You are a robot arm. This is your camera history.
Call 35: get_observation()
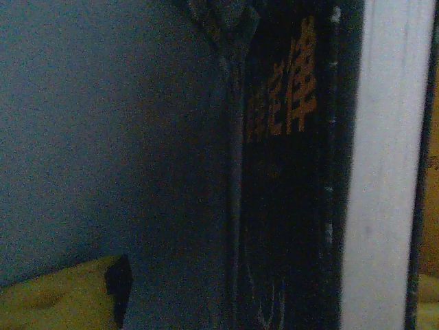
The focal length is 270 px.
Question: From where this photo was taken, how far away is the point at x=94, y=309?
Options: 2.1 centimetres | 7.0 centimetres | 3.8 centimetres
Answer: 7.0 centimetres

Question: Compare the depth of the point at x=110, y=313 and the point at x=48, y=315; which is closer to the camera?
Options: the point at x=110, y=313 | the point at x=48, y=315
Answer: the point at x=48, y=315

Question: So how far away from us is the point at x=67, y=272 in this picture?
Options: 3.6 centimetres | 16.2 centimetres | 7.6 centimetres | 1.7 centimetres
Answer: 7.6 centimetres

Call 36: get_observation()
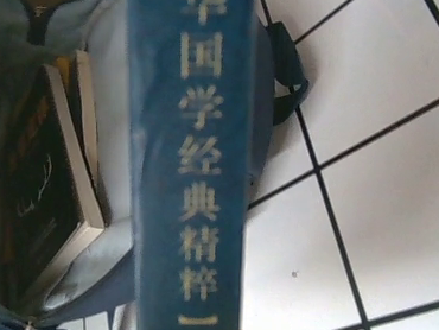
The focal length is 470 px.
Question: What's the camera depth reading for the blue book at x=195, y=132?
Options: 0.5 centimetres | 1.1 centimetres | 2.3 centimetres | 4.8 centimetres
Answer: 4.8 centimetres

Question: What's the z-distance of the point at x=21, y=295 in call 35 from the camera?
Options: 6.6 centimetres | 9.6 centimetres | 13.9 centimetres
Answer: 6.6 centimetres

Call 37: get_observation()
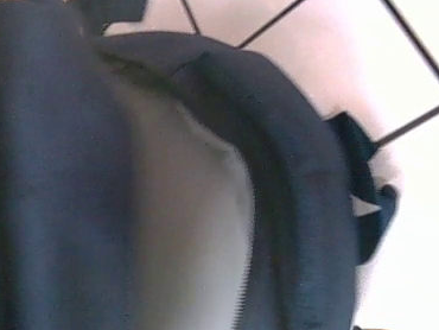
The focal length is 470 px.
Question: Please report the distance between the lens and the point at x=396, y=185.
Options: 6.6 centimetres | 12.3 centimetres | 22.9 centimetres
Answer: 22.9 centimetres

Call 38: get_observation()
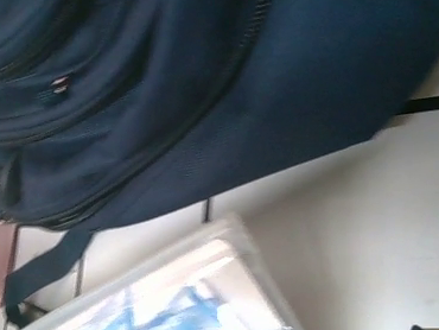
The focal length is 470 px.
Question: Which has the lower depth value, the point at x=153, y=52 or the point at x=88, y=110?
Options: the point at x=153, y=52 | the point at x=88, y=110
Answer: the point at x=153, y=52

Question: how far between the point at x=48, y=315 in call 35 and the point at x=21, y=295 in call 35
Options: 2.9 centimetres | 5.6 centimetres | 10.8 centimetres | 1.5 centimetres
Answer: 1.5 centimetres

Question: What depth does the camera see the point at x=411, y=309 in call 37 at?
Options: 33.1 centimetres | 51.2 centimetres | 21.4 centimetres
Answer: 21.4 centimetres

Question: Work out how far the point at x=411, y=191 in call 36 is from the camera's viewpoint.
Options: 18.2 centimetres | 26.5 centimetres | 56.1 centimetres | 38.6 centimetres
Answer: 26.5 centimetres

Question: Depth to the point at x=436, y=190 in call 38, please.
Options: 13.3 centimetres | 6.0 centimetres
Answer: 13.3 centimetres

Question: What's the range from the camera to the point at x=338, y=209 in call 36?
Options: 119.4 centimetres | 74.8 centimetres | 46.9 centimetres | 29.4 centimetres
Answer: 29.4 centimetres

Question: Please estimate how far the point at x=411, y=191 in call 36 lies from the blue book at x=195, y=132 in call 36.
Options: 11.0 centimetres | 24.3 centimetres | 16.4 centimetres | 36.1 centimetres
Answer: 24.3 centimetres

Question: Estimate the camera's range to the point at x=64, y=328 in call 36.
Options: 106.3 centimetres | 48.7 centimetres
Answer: 48.7 centimetres

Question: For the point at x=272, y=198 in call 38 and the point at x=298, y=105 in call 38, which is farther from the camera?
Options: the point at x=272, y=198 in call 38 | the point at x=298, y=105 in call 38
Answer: the point at x=272, y=198 in call 38

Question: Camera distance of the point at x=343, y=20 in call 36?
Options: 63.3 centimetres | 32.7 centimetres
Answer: 32.7 centimetres

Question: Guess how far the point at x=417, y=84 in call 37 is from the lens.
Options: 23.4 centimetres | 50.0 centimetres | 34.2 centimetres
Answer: 23.4 centimetres

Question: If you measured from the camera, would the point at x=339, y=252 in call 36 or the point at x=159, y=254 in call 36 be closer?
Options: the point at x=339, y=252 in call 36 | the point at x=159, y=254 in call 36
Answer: the point at x=159, y=254 in call 36

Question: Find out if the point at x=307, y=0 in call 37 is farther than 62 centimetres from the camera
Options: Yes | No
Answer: No

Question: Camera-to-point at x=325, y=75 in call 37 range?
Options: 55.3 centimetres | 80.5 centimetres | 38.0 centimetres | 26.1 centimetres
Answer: 26.1 centimetres

